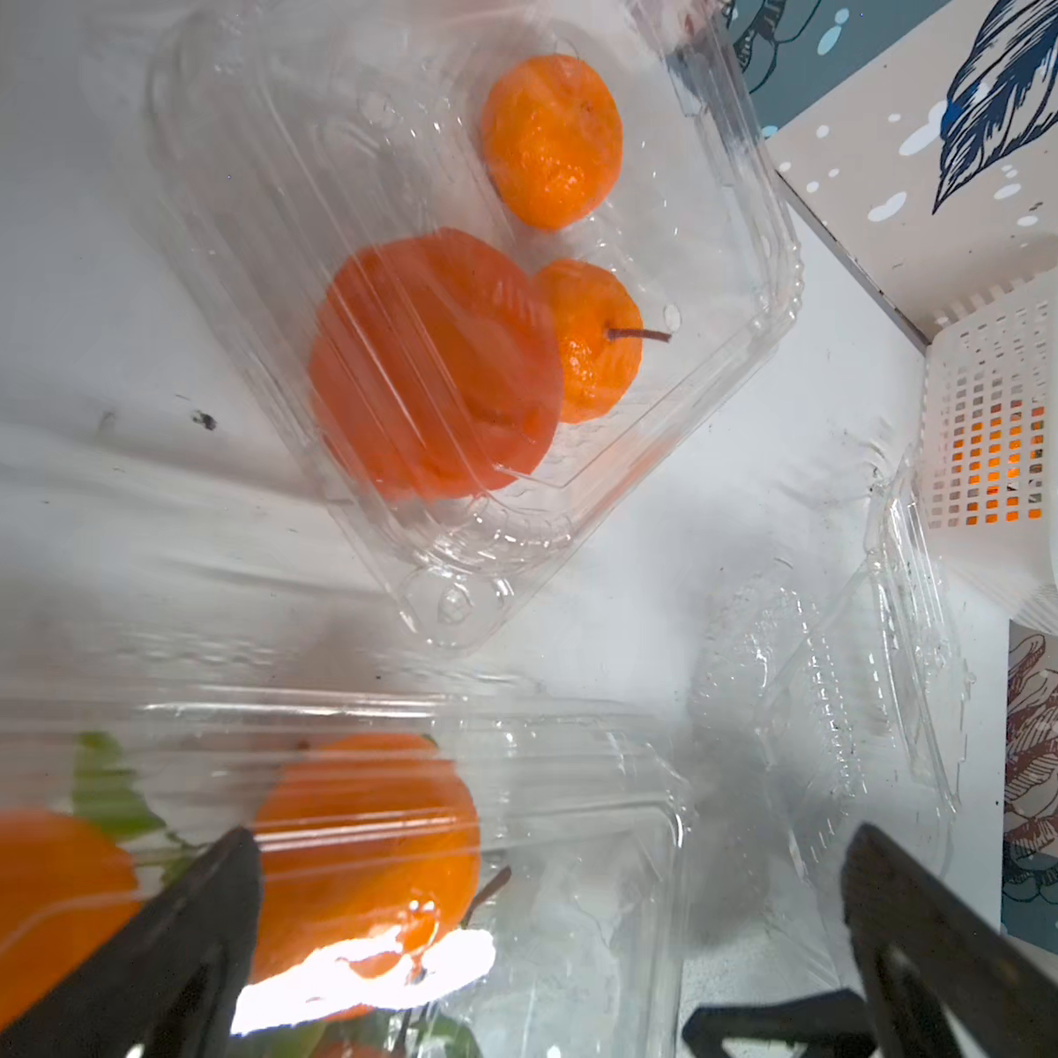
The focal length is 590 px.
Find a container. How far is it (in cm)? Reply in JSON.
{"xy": [344, 115], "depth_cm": 21.2}
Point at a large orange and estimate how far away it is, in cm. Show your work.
Location: (438, 383)
Edge pixels: (313, 388), (553, 345)
Size in the image = √((553 - 313)² + (388 - 345)²) = 244 px
Physical size ≈ 6.9 cm
Distance from the camera = focal length × physical size / size in the image = 590 × 6.9 / 244 = 16.7 cm
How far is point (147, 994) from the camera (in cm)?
6.8
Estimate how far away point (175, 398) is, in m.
0.176
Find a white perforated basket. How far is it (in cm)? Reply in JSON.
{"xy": [1038, 509], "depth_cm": 40.9}
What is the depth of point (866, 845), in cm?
9.0
